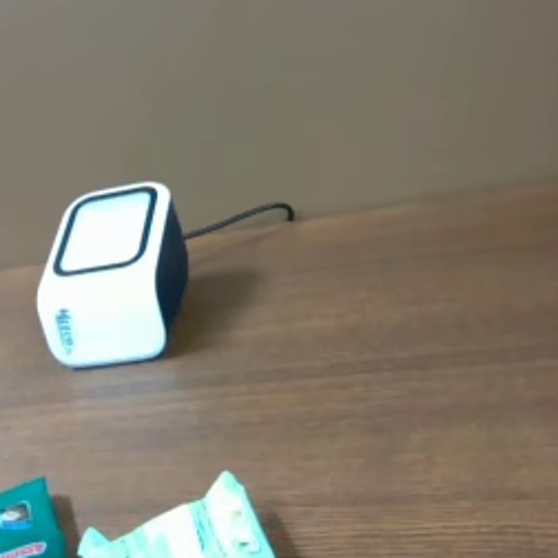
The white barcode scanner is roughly 10.3 cm across.
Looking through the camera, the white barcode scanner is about 49.3 cm away.
